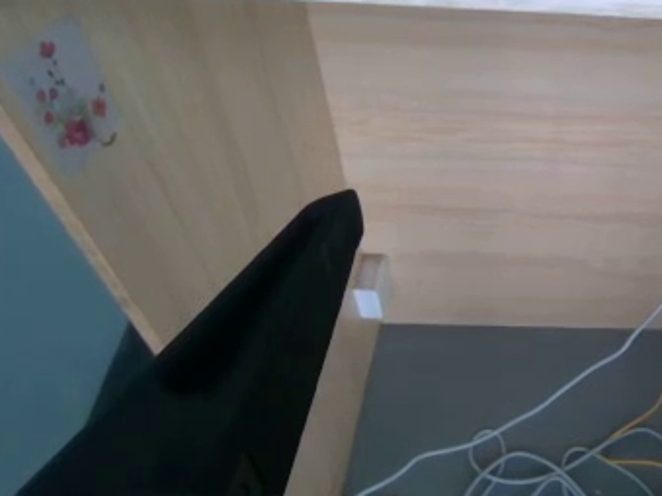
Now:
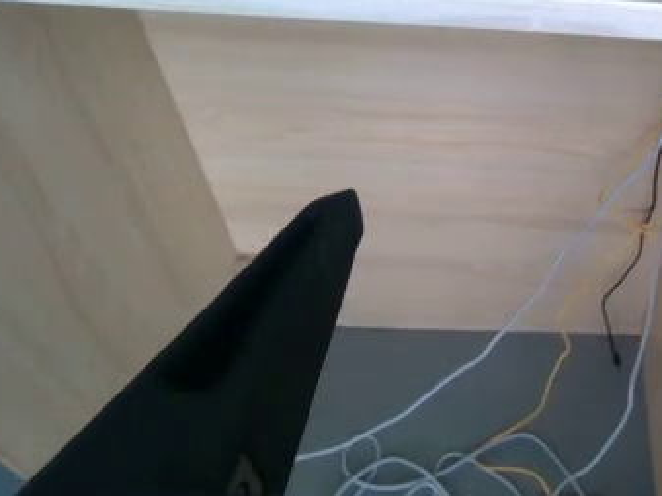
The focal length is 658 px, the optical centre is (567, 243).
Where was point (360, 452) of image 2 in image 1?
[487, 447]
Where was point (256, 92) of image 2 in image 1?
[412, 94]
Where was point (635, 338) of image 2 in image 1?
out of view
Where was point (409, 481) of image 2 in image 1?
[538, 475]
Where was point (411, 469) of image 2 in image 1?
[539, 463]
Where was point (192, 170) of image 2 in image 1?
[338, 172]
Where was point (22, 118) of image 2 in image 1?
[245, 122]
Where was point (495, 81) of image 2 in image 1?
[649, 80]
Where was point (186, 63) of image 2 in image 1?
[348, 66]
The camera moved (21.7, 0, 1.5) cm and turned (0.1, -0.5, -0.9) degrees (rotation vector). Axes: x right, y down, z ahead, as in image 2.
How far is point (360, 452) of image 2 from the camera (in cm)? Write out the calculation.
Same point in image 1: (487, 447)
Lens distortion: small
Without the rotation = (487, 447) rotated by (-0.1, 0.5, 0.9) degrees = (490, 447)
Disparity in x = 490 - 360 = 130 px
Pixels from centre = 490 - 567 = -77 px
Depth = (focal length × move right - pixels from centre × move ahead) / disparity = (658 × 21.7 - (-77) × 1.5) / 130 = (14278.6 - (-115.5)) / 130 = 14394.1 / 130 = 110.7 cm
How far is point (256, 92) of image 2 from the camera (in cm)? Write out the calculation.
Same point in image 1: (412, 94)
Lens distortion: small
Without the rotation = (412, 94) rotated by (-0.1, 0.5, 0.9) degrees = (420, 93)
Disparity in x = 420 - 256 = 164 px
Pixels from centre = 420 - 567 = -147 px
Depth = (focal length × move right - pixels from centre × move ahead) / disparity = (658 × 21.7 - (-147) × 1.5) / 164 = (14278.6 - (-220.5)) / 164 = 14499.1 / 164 = 88.4 cm
